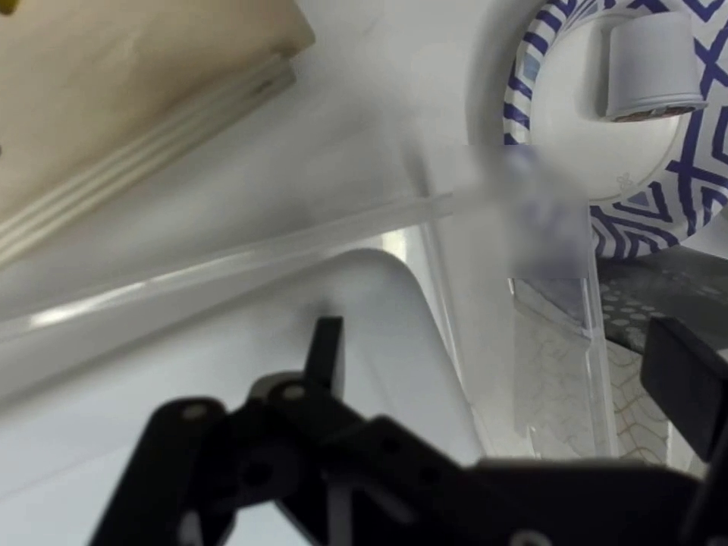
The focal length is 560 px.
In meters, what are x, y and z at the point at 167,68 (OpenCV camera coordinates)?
(-0.049, -0.051, 0.141)

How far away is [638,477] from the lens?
0.299ft

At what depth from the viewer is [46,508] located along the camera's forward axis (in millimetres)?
163

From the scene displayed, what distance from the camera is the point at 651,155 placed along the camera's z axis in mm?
322

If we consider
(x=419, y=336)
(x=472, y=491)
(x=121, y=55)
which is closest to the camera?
(x=472, y=491)

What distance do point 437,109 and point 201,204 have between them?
5.14 inches

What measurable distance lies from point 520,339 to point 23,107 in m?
0.258

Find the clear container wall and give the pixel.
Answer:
[557, 395]

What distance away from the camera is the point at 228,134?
0.899ft

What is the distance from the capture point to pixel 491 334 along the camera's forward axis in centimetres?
33.1

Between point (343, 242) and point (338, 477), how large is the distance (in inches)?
8.32

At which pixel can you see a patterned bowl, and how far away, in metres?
[641,136], 0.317 metres

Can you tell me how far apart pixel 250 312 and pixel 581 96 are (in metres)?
0.233

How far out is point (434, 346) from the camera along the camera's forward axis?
7.13 inches

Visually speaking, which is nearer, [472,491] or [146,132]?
[472,491]

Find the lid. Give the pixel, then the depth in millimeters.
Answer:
[383,303], 172 millimeters

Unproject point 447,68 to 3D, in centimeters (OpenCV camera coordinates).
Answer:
(4.3, -10.6, 28.6)

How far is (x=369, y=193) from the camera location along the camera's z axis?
11.62 inches

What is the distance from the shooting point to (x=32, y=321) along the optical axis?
0.278m

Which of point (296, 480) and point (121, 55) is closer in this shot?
point (296, 480)
